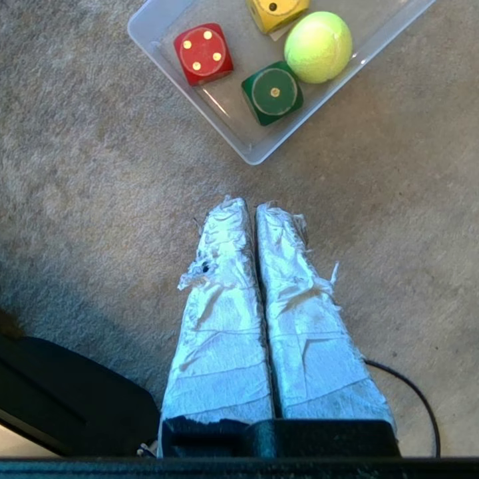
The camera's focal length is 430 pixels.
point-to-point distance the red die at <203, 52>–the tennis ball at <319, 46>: 4 inches.
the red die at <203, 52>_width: 2 inches.
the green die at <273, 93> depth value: 17 inches.
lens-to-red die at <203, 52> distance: 16 inches.
